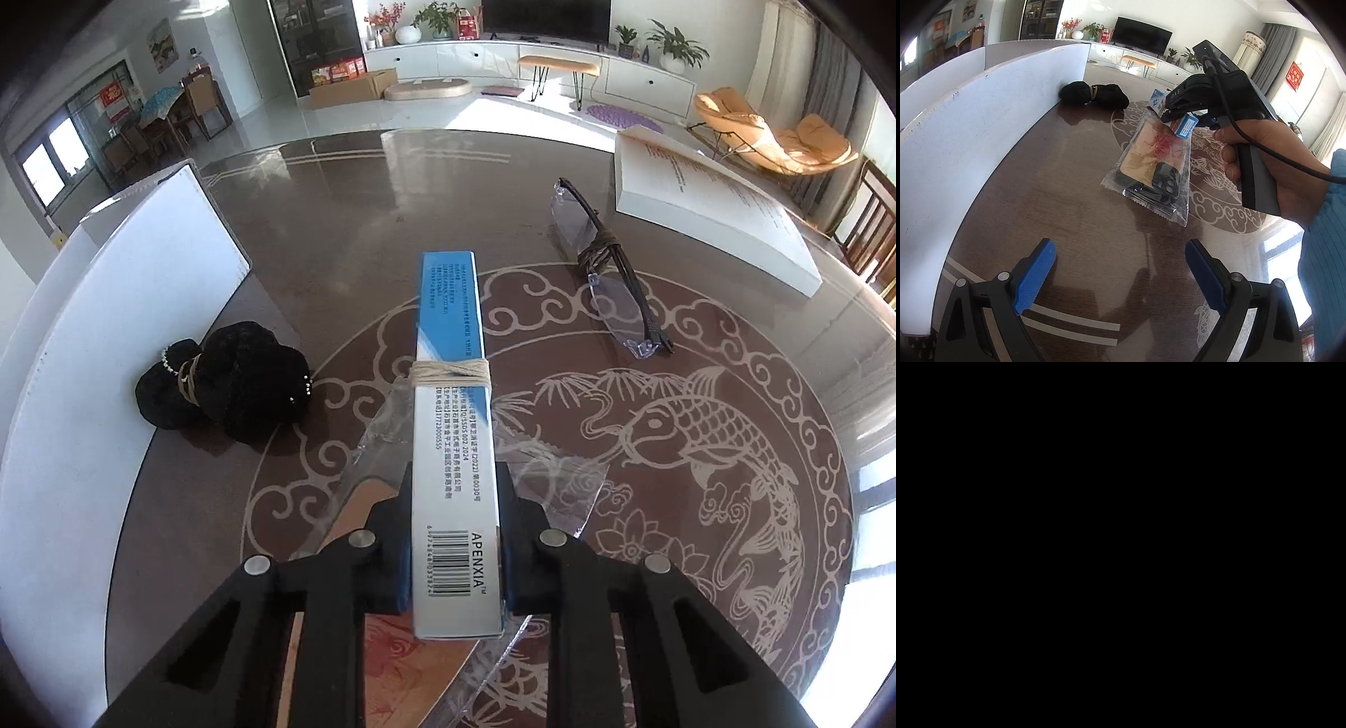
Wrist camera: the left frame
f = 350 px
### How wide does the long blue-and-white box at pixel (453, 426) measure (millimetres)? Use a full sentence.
To grasp the long blue-and-white box at pixel (453, 426), the gripper must open about 24 millimetres.

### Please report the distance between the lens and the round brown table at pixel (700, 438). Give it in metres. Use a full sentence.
The distance between the lens and the round brown table at pixel (700, 438) is 0.139 metres.

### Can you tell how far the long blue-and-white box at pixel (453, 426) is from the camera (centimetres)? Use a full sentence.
Along the camera's viewing axis, the long blue-and-white box at pixel (453, 426) is 10.4 centimetres out.

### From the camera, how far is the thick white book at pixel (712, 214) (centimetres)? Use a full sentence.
Looking through the camera, the thick white book at pixel (712, 214) is about 18.6 centimetres away.

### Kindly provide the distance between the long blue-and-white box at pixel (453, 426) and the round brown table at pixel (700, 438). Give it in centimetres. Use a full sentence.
The real-world distance between the long blue-and-white box at pixel (453, 426) and the round brown table at pixel (700, 438) is approximately 12.9 centimetres.

